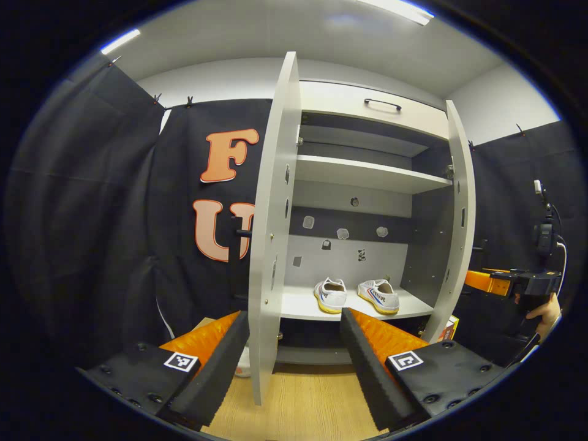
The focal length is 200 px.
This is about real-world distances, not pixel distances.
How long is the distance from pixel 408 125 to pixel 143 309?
1420 mm

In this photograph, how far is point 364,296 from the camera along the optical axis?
60.5 cm

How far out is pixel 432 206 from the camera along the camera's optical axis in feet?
1.927

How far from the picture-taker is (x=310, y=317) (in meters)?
0.471

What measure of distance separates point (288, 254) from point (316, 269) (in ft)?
0.430

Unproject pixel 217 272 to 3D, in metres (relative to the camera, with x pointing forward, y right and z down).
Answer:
(0.927, -0.395, 0.303)

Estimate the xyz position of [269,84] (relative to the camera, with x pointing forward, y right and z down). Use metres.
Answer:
(0.996, -0.165, -1.030)

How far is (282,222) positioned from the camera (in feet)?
1.102

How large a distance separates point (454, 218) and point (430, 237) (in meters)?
0.148

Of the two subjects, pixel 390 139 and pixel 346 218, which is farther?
pixel 346 218

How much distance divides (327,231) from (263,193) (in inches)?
22.65

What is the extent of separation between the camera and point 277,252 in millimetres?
315

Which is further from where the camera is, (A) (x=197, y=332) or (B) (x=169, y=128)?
(B) (x=169, y=128)

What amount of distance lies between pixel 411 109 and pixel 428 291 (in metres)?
0.713

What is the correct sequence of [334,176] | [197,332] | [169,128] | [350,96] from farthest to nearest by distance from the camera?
[169,128] → [334,176] → [350,96] → [197,332]

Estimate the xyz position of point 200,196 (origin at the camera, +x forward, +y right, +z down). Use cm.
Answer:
(92.3, -48.1, -14.0)

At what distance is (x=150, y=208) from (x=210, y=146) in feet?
1.623

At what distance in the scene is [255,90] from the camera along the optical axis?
0.990m

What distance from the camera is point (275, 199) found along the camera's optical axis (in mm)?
255

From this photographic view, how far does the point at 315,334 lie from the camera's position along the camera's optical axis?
0.631m

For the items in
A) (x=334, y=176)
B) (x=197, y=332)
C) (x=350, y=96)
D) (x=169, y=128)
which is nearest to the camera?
(x=197, y=332)

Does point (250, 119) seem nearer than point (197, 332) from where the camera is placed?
No

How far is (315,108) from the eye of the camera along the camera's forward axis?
482 millimetres
